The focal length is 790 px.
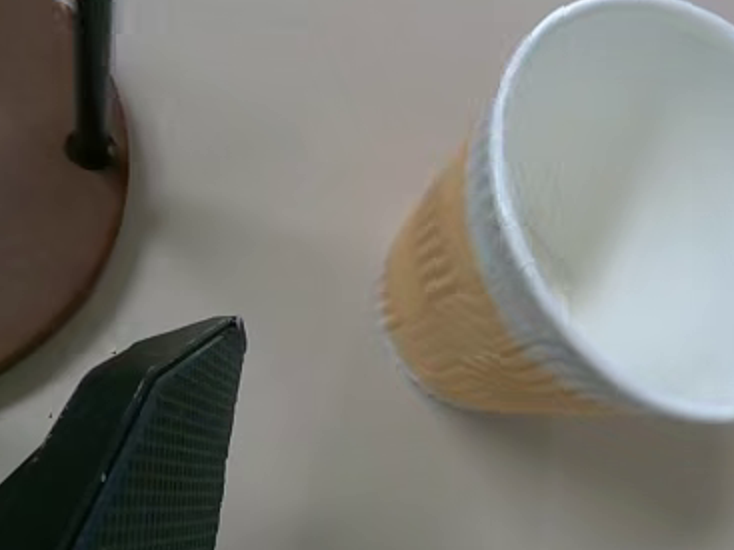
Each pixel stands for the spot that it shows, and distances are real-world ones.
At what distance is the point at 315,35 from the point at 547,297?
0.121 metres

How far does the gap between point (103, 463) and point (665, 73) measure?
136 millimetres

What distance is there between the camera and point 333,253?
0.199 meters

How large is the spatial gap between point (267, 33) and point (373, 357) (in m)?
0.088

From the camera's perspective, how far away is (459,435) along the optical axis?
198 millimetres

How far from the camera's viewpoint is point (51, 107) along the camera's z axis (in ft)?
0.579

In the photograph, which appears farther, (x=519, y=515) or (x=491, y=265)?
(x=519, y=515)

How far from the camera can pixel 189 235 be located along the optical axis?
0.612 feet

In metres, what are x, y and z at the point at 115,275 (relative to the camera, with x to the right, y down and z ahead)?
(-0.055, 0.000, 0.179)

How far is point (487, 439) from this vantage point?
20.0cm

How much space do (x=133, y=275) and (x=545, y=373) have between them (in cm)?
9.5

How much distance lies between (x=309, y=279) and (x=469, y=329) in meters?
0.055

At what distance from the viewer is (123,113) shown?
0.185 metres

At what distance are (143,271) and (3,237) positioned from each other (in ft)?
0.096

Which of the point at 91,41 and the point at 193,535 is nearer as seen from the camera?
the point at 193,535

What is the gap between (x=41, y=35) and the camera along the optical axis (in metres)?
0.179

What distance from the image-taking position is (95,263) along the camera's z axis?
0.564ft

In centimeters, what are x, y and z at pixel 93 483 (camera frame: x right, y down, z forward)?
(-2.2, 1.7, 6.5)

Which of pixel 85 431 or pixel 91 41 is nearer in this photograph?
pixel 85 431

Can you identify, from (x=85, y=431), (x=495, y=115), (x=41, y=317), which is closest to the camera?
(x=85, y=431)

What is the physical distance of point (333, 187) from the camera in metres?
0.203

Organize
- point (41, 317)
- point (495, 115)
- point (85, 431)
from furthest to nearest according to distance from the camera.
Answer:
1. point (41, 317)
2. point (495, 115)
3. point (85, 431)

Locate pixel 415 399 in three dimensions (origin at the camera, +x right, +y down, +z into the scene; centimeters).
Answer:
(1.2, 3.1, 19.7)
